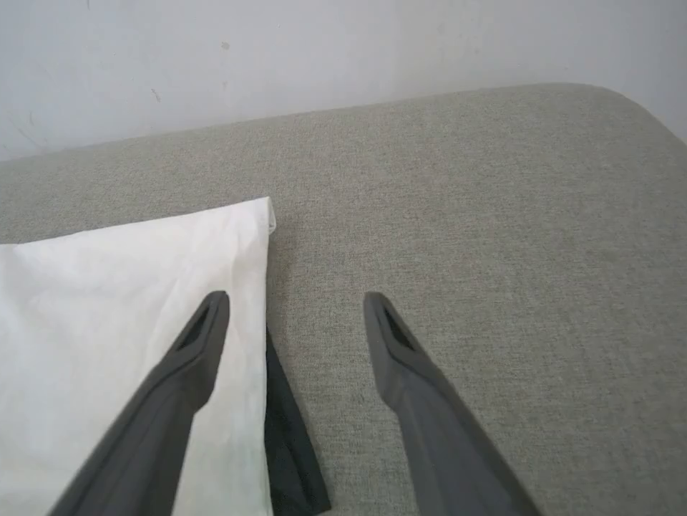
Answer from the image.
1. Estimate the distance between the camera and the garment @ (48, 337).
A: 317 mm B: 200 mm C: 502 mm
B
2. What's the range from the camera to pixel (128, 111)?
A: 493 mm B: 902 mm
A
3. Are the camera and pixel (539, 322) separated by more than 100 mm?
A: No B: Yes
B
